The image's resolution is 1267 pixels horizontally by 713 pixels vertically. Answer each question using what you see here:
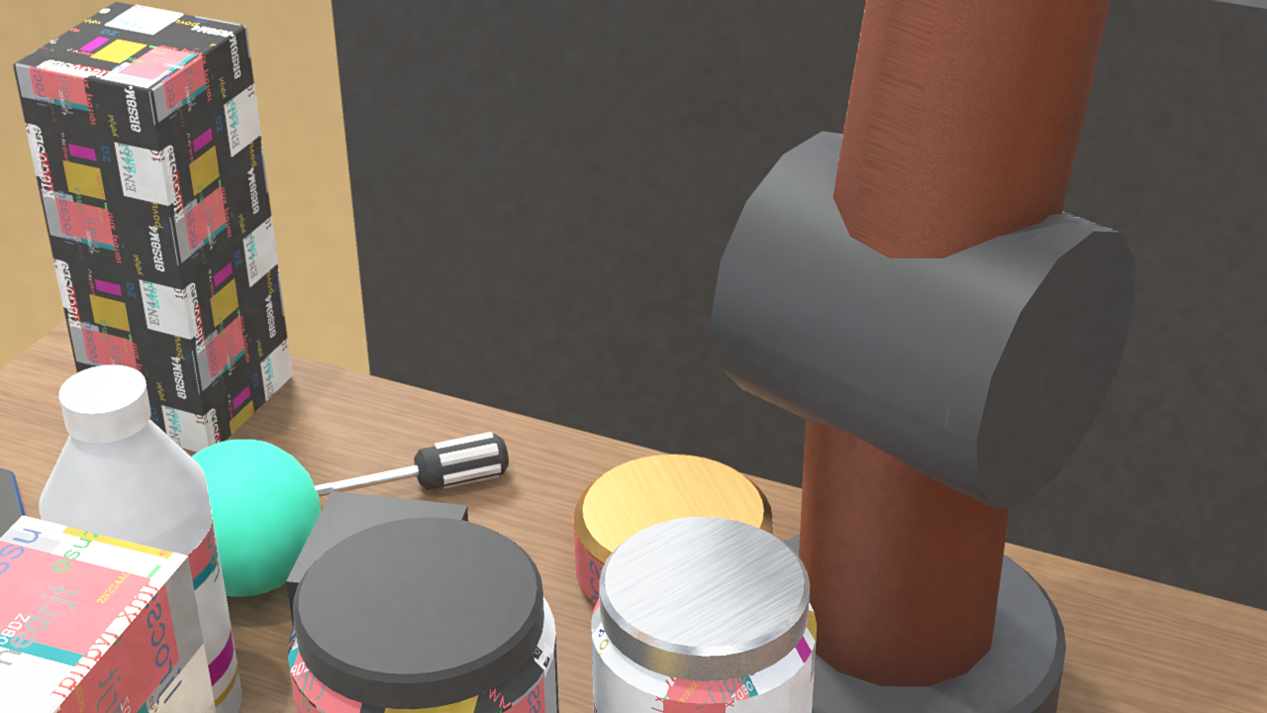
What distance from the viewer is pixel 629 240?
1.191m

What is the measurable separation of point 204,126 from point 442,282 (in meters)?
0.448

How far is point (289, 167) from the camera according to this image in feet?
10.029

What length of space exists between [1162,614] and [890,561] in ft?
0.590

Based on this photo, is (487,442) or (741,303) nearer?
(741,303)

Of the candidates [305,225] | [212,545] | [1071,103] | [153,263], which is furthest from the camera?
[305,225]

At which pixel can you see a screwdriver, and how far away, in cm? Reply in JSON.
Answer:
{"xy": [440, 465], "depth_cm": 86.5}

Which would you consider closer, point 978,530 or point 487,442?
point 978,530

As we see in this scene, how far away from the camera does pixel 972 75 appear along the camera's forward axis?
0.592m

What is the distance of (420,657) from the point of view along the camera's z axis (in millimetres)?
590

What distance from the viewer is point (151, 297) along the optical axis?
0.858 m

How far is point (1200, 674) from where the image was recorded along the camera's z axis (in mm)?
770

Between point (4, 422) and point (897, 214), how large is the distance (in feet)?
1.654

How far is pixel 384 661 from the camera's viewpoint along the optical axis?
1.933 ft

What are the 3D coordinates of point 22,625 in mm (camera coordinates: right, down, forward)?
(-181, 80, 561)

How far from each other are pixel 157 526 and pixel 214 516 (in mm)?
94

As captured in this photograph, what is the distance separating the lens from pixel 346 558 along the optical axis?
63.1 cm

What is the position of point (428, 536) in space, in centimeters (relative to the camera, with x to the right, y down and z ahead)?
(-6.9, 6.1, 64.0)
